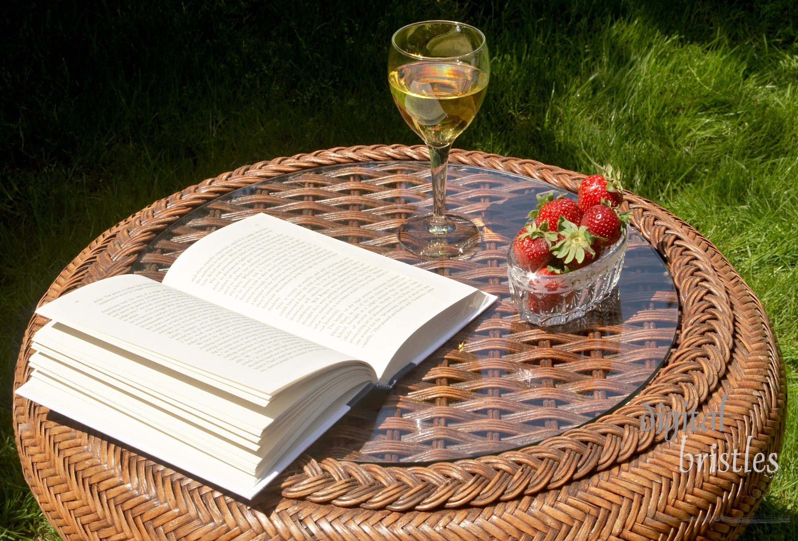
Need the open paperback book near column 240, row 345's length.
About 33.9 cm.
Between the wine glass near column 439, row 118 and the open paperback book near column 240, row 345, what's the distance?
About 26.1 cm.
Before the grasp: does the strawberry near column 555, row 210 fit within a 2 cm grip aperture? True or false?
False.
